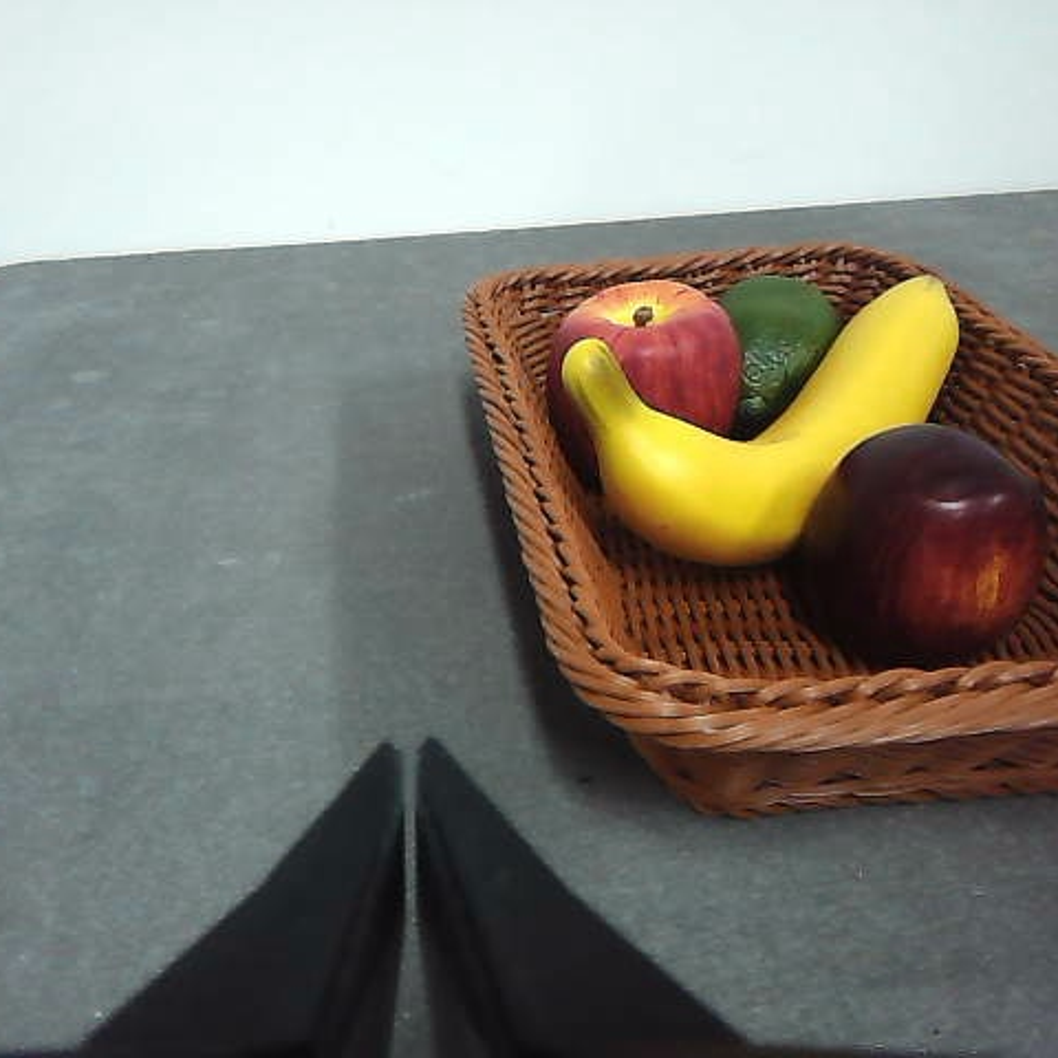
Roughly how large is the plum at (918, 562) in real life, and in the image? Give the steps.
Real size ≈ 6.6 cm
Edges: (865, 655), (987, 443)
Size in the image = √((987 − 865)² + (655 − 443)²) = 245 px
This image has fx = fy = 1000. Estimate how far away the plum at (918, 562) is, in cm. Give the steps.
Depth = focal length × real size ÷ size in the image = 1000 × 6.6 ÷ 245 = 26.9 cm
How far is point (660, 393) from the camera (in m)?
0.336
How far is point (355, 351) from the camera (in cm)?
53.4
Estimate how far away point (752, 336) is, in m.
0.382
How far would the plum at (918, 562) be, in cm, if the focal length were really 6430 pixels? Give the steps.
Depth = focal length × real size ÷ size in the image = 6430 × 6.6 ÷ 245 = 173.2 cm
